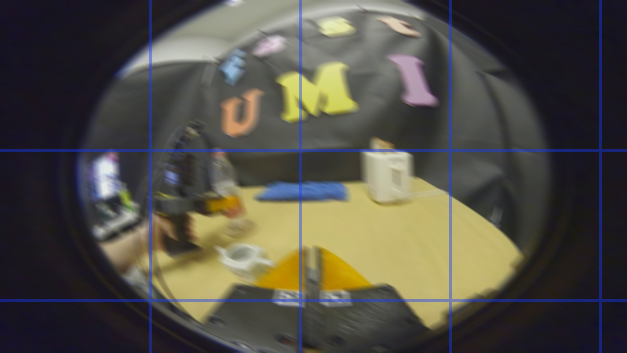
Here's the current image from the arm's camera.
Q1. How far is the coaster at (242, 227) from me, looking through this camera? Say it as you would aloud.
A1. thirty-eight centimetres

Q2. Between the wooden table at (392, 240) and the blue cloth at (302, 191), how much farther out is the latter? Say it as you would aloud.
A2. thirty-four centimetres

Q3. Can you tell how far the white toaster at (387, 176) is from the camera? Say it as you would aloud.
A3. forty-one centimetres

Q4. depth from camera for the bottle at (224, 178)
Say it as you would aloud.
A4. thirty-three centimetres

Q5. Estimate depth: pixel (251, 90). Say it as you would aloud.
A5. seventy-six centimetres

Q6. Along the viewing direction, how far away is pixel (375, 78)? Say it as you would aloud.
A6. fifty centimetres

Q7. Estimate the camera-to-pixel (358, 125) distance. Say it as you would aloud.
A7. sixty centimetres

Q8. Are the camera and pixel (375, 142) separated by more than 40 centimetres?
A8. yes

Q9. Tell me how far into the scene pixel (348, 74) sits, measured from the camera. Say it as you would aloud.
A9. fifty-four centimetres

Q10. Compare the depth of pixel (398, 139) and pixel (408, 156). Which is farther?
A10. pixel (398, 139)

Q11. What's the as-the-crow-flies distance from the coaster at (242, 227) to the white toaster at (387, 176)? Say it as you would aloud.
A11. forty-four centimetres

